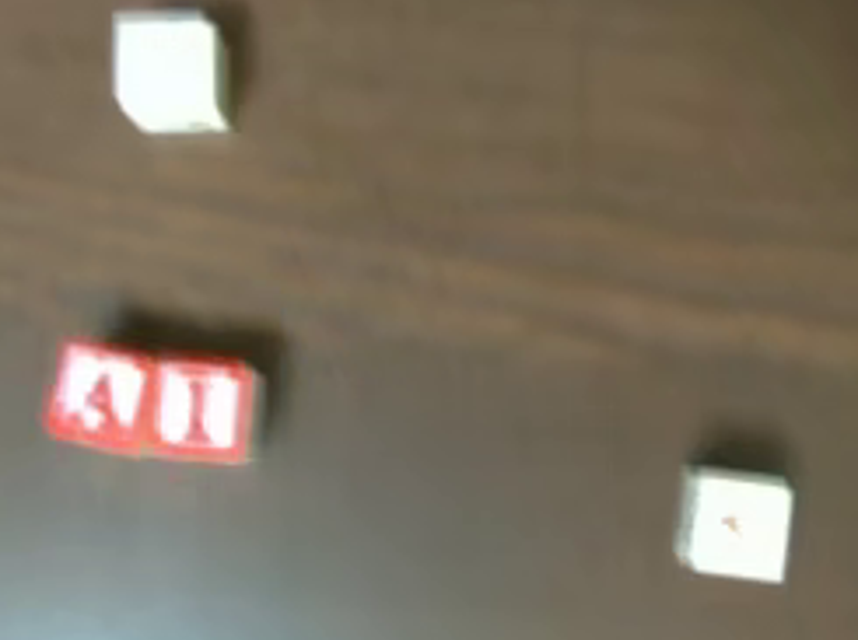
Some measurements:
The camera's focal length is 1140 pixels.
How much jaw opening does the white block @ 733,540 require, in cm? Roughly 3.5 cm.
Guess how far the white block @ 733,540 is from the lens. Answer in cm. Roughly 37.0 cm.
